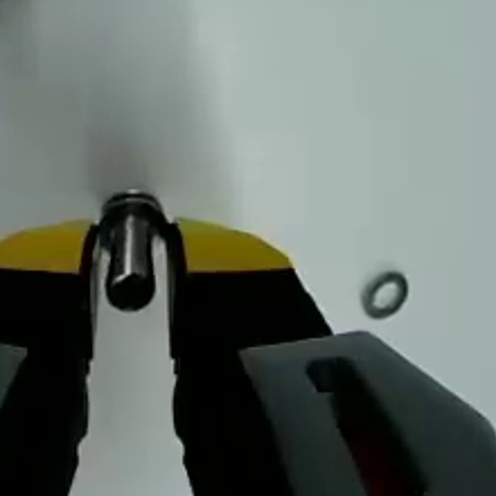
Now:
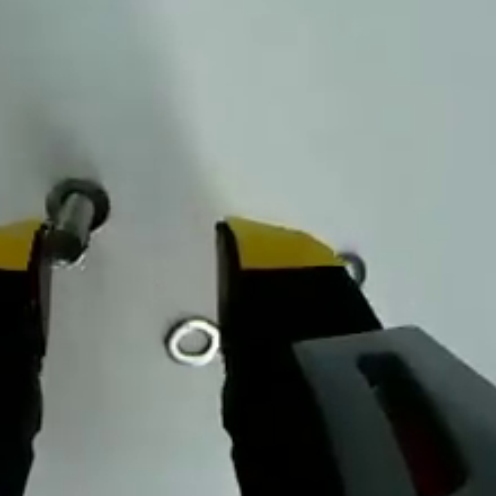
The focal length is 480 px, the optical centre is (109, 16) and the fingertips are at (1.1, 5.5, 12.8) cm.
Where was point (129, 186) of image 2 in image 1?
[174, 189]
